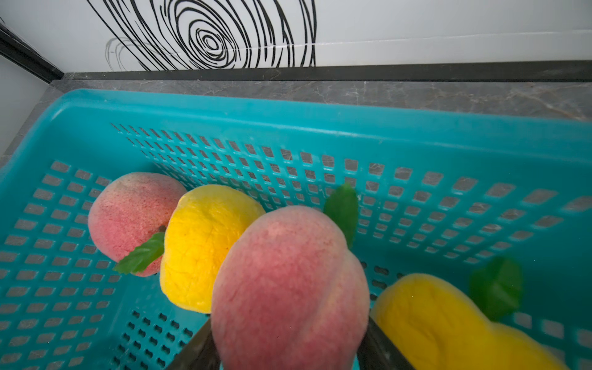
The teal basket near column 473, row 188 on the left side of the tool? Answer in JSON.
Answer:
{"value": false}
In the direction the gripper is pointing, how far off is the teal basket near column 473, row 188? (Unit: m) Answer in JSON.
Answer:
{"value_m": 0.008}
